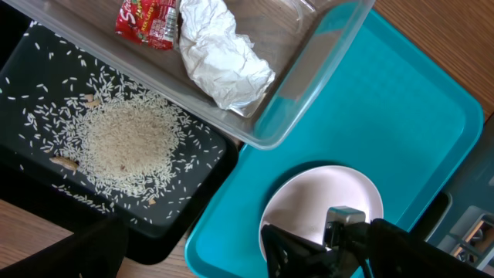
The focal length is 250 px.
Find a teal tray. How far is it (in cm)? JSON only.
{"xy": [391, 122], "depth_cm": 35.8}
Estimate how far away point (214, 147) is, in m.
0.319
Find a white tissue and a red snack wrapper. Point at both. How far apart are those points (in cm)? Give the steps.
White tissue: pixel (234, 76), depth ≈ 25.8 cm
Red snack wrapper: pixel (147, 19), depth ≈ 25.8 cm
Gap in the image plane ≈ 10.8 cm
Depth gap = 25.8 - 25.8 = 0.0 cm
Straight-line distance = sqrt(gap in the image plane^2 + depth gap^2) = sqrt(10.8^2 + 0.0^2) = 10.8 cm
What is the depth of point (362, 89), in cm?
33.8
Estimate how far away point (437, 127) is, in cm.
37.3
